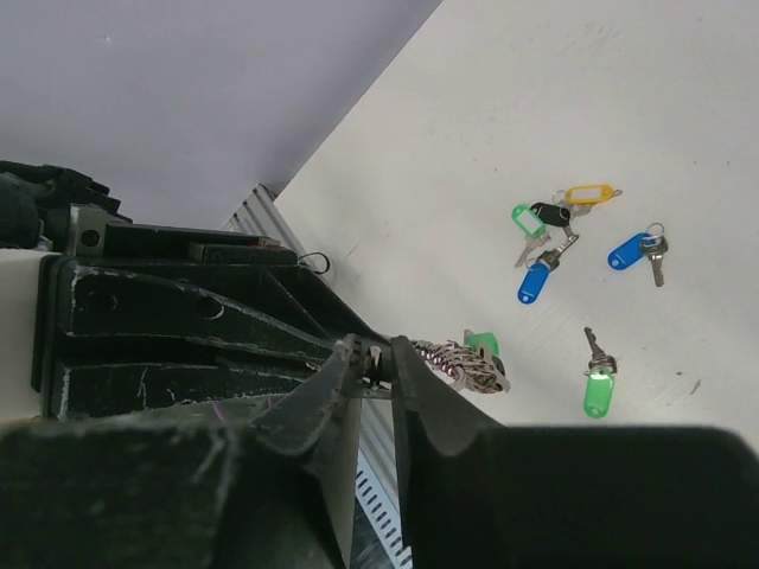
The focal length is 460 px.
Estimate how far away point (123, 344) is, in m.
0.16
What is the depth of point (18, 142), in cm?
60.0
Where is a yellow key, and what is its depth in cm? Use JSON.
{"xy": [581, 195], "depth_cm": 50.7}
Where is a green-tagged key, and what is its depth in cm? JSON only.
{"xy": [525, 218], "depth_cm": 53.5}
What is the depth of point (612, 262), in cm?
47.2
